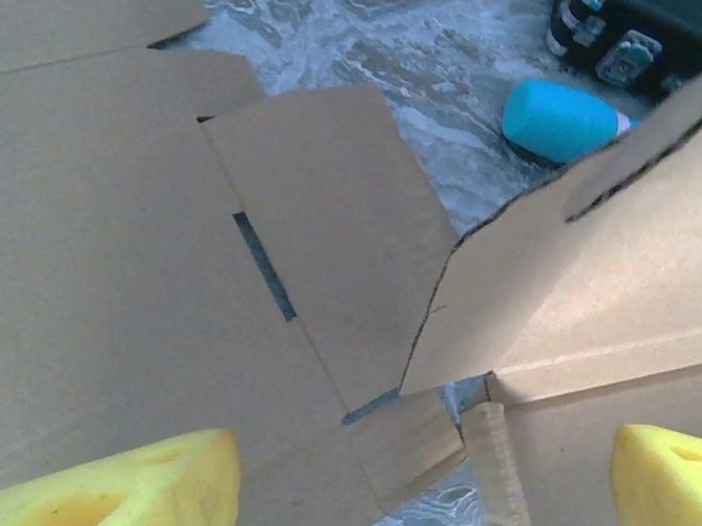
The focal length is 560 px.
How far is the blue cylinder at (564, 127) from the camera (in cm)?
32.7
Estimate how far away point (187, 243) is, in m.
0.253
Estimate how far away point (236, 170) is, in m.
0.273
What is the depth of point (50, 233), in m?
0.237
